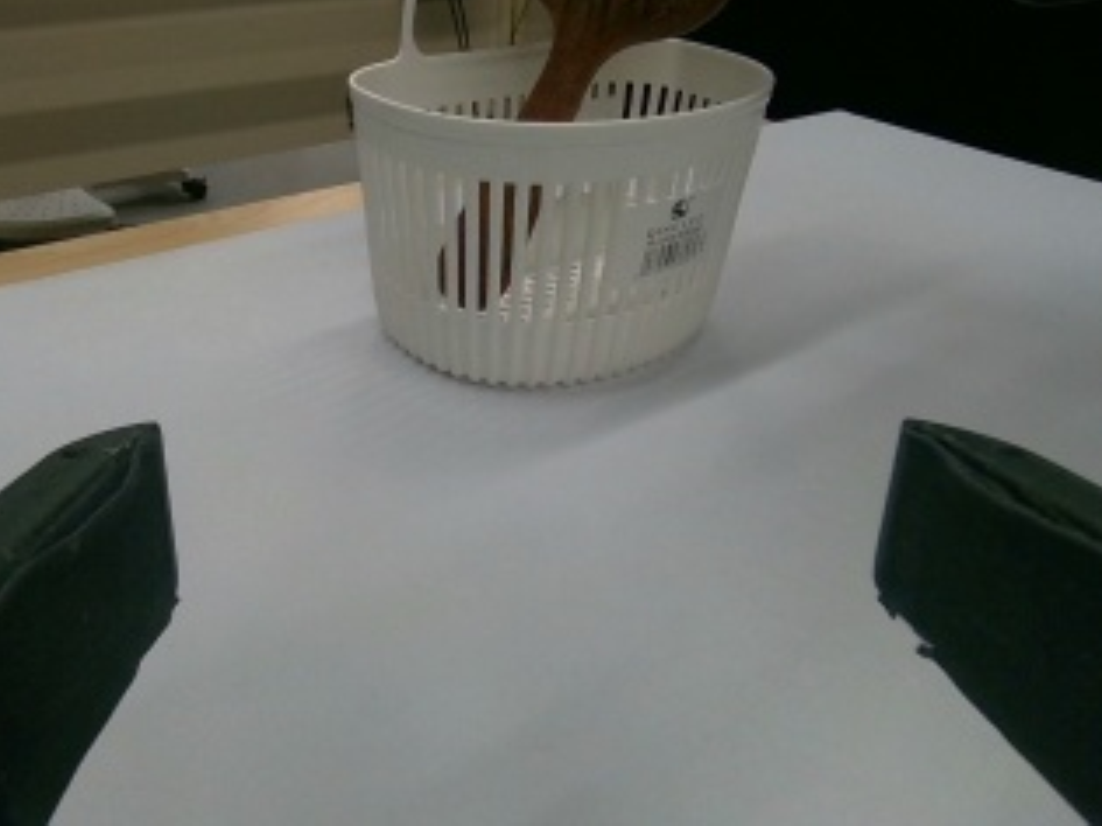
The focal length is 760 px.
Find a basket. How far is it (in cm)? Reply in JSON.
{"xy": [551, 225], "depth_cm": 24.7}
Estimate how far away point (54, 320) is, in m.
0.336
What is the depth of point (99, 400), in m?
0.286
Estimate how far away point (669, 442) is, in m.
0.264
